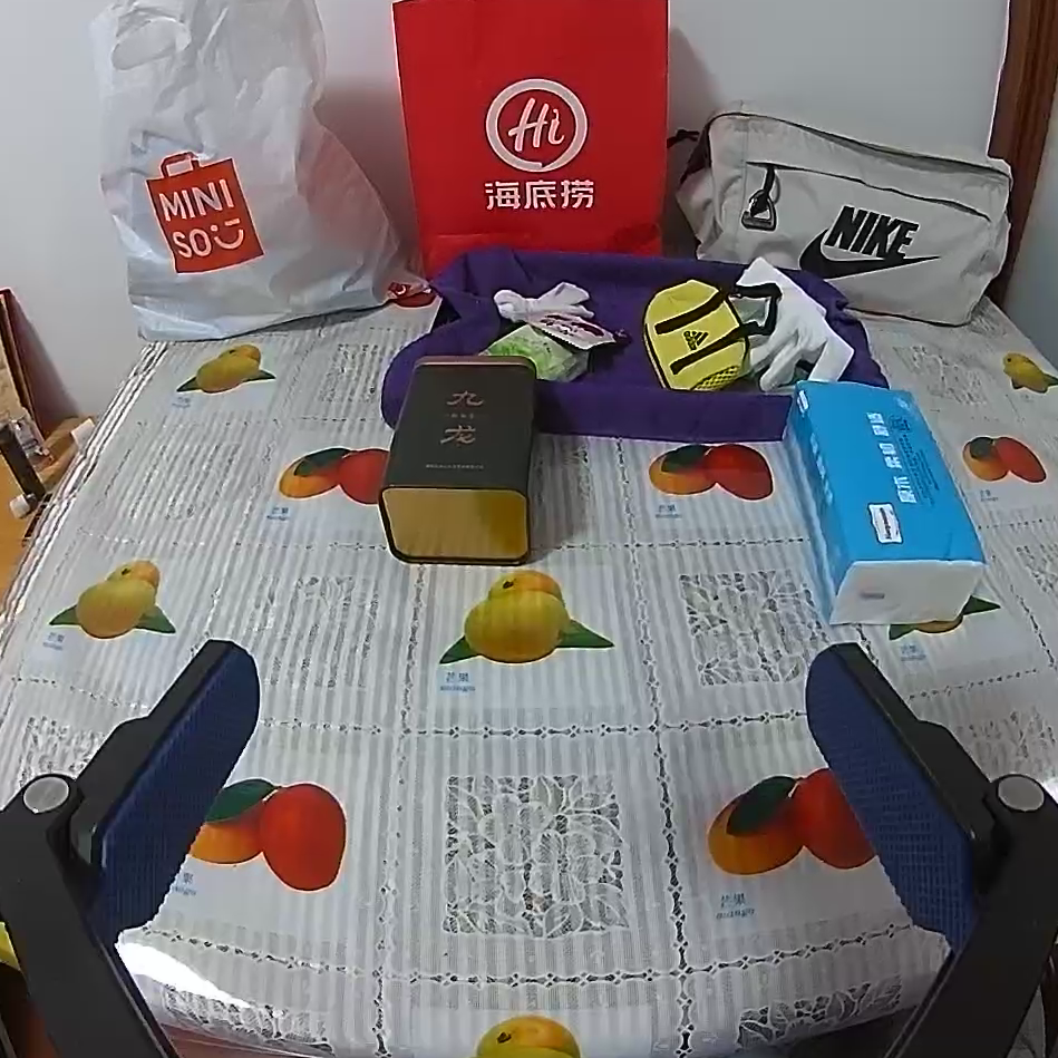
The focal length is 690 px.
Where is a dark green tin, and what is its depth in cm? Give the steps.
Location: (462, 457)
Endpoints: (388, 457), (531, 462)
Apparent span = sqrt((531 - 388)^2 + (462 - 457)^2) = 143 px
Physical span: about 7.8 cm
Depth = focal length * physical span / apparent span = 690 * 7.8 / 143 = 37.6 cm
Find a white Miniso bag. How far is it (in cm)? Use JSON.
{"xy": [222, 162], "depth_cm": 44.8}
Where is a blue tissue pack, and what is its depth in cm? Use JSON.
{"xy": [880, 496], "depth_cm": 34.4}
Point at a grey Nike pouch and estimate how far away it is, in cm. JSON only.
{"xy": [852, 223], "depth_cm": 56.4}
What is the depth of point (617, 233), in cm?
60.4
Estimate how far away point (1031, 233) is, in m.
0.678
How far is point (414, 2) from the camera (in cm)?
46.6
